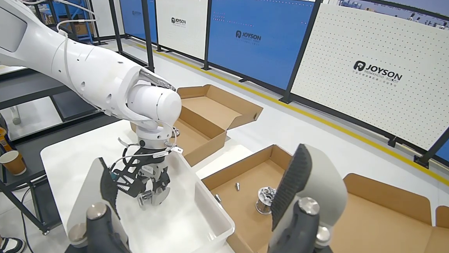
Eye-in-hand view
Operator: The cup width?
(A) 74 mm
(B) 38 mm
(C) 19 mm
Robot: (A)
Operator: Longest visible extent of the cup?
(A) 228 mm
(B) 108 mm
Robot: (B)
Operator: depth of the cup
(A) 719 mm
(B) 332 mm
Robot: (A)
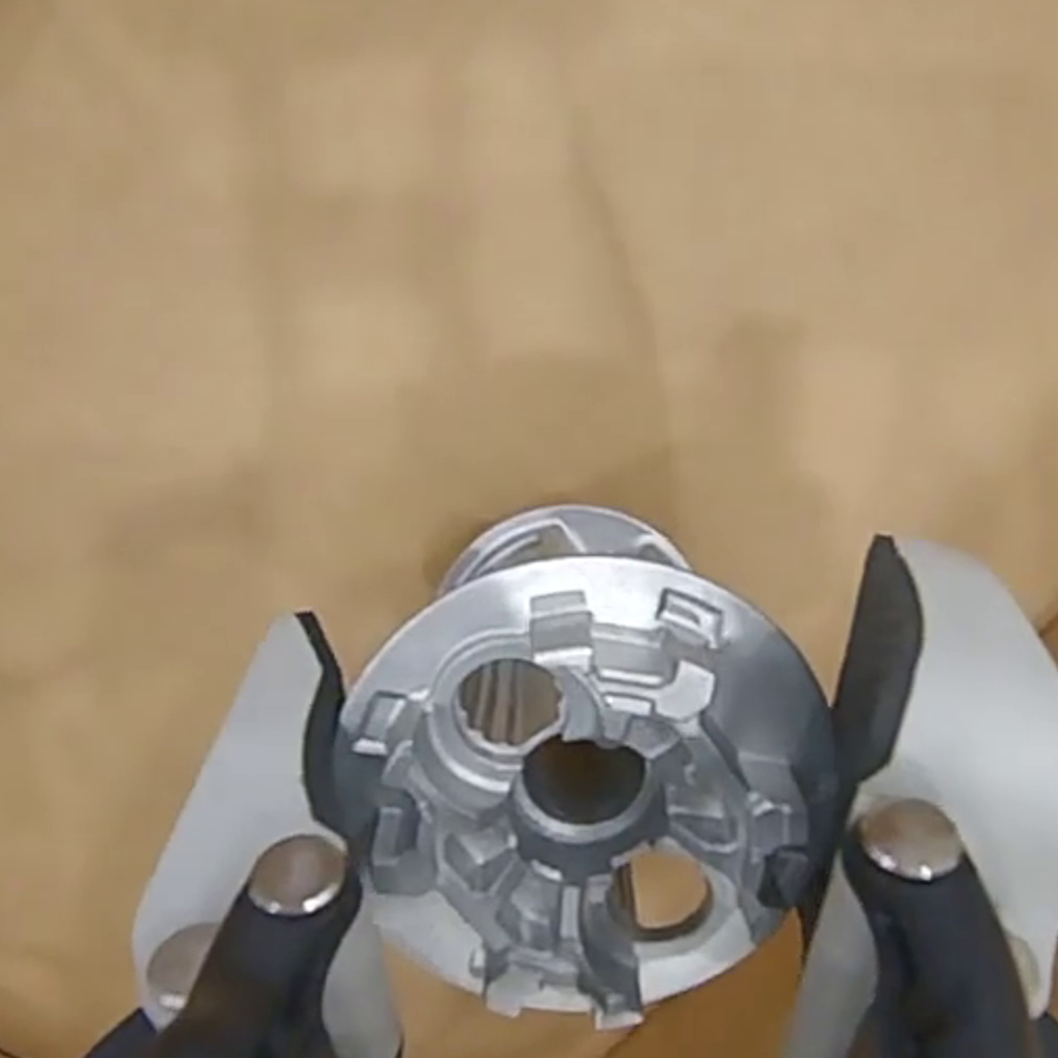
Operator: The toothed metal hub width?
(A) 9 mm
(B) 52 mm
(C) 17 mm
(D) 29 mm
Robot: (B)
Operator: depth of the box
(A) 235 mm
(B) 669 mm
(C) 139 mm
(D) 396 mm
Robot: (C)
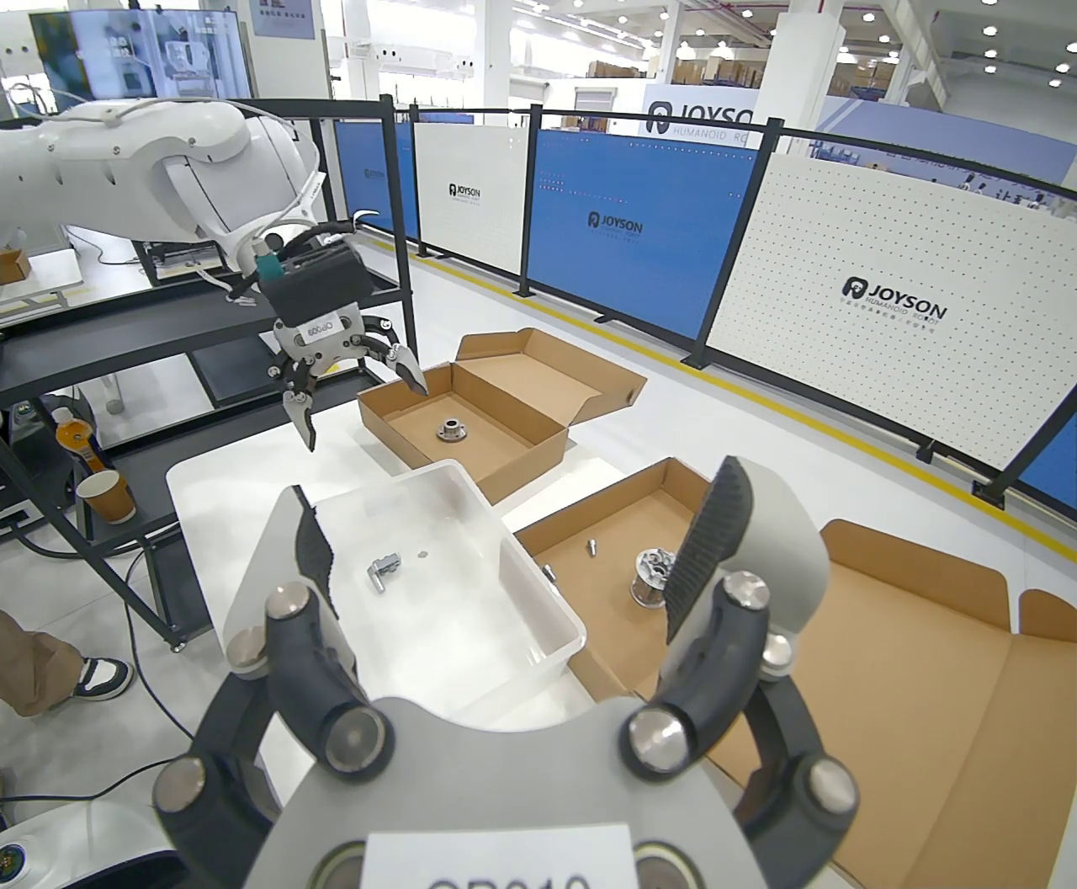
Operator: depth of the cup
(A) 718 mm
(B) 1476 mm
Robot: (A)
